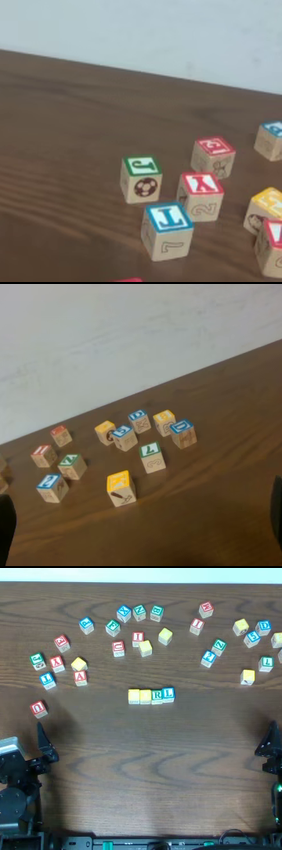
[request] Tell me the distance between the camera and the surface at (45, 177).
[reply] 0.392 m
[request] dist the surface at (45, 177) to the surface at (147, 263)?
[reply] 0.134 m
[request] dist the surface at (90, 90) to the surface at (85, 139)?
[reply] 0.123 m
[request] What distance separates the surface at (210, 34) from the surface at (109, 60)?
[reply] 0.155 m
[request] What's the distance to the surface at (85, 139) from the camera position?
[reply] 0.458 m
